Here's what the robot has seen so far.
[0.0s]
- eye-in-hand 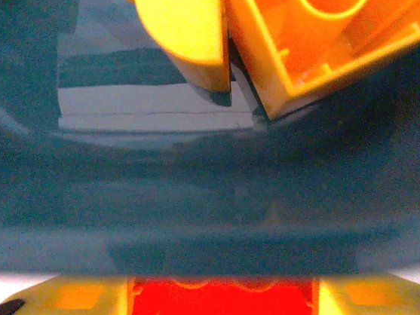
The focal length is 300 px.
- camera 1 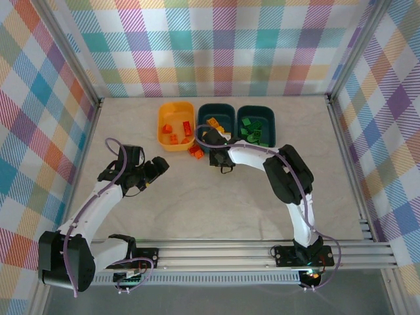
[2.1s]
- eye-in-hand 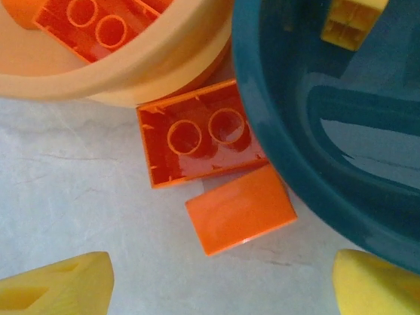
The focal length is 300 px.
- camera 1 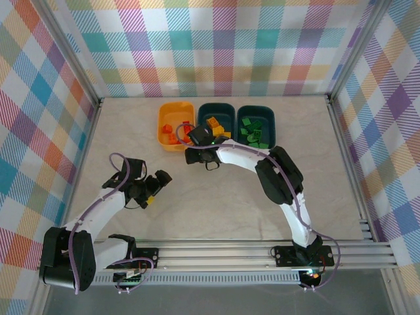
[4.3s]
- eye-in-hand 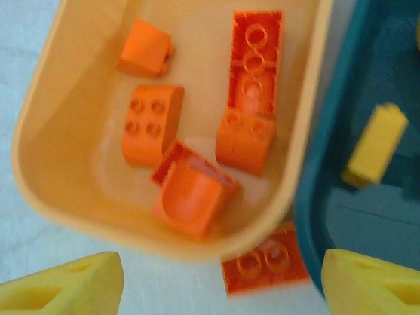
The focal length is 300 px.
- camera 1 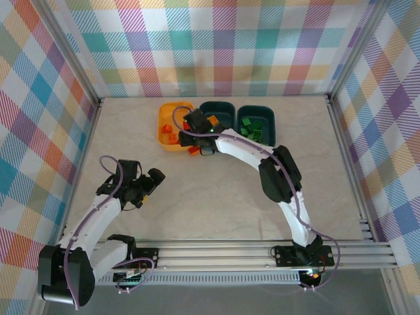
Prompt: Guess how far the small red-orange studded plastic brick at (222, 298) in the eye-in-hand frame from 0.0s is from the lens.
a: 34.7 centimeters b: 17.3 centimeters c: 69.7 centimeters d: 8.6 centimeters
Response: d

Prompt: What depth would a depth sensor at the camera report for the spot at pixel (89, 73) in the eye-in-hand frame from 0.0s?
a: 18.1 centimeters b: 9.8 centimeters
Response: b

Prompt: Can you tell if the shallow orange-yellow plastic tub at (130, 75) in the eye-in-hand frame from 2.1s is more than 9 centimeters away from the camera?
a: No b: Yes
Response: a

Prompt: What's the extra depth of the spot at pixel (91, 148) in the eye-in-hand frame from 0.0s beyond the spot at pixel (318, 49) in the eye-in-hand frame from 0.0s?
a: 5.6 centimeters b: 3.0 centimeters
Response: b

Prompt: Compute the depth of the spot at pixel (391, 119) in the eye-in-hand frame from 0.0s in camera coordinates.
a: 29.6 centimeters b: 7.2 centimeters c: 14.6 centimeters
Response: b

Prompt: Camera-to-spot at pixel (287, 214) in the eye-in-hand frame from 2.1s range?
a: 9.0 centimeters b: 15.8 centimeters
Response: a

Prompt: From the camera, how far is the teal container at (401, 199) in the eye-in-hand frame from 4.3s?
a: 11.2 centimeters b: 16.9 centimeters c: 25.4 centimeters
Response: b

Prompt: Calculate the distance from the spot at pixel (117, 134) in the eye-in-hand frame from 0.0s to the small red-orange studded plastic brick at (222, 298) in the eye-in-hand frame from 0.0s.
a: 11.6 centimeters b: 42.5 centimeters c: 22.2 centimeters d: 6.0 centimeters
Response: d

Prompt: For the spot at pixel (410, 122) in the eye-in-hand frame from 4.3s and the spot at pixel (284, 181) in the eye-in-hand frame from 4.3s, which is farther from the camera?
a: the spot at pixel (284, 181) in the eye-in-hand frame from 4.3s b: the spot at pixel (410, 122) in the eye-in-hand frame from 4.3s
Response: b

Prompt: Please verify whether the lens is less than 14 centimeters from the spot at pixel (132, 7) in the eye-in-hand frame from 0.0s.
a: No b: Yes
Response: b

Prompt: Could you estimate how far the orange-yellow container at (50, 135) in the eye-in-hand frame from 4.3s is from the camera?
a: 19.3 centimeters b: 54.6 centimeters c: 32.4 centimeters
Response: a

